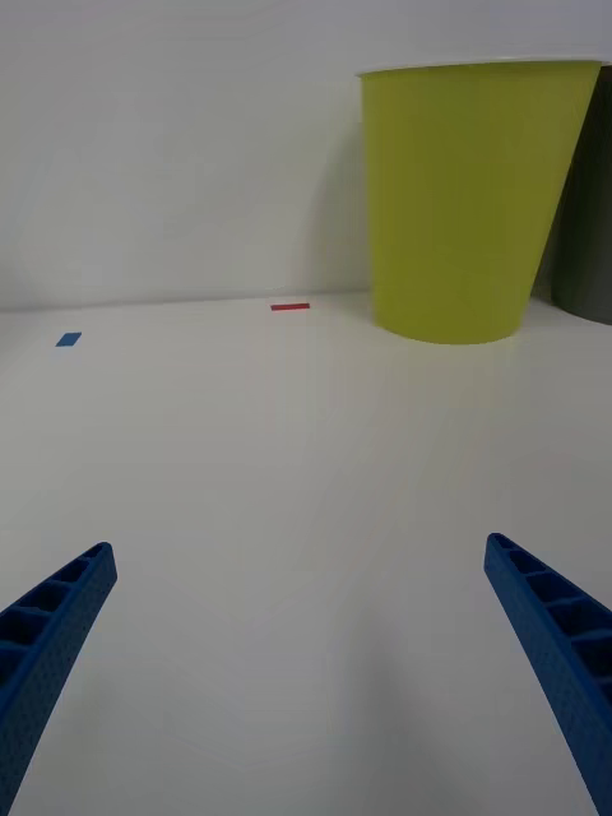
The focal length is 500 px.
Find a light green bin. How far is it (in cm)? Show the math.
Position in the image: (464, 194)
Edge pixels: (480, 64), (488, 340)
Size in pixels = √((488 - 480)² + (340 - 64)²) = 276 px
Actual size ≈ 22.8 cm
Distance from the camera = focal length × actual size / size in pixels = 500 × 22.8 / 276 = 41.3 cm
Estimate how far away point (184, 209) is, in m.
0.565
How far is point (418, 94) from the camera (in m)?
0.377
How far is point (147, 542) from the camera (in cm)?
27.5
